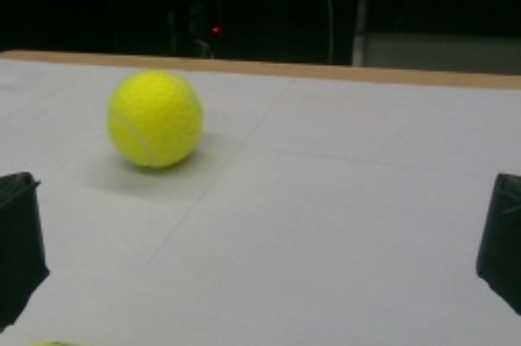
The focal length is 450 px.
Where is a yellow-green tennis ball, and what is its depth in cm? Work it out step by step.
Position in the image: (154, 109)
Endpoints: (154, 70), (154, 166)
Span in the image = 166 − 70 = 96 px
Physical span ≈ 6.3 cm
Distance = focal length × physical span ÷ span in the image = 450 × 6.3 ÷ 96 = 29.5 cm
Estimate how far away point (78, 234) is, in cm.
26.0
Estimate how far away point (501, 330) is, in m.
0.181
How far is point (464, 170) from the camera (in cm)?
28.5
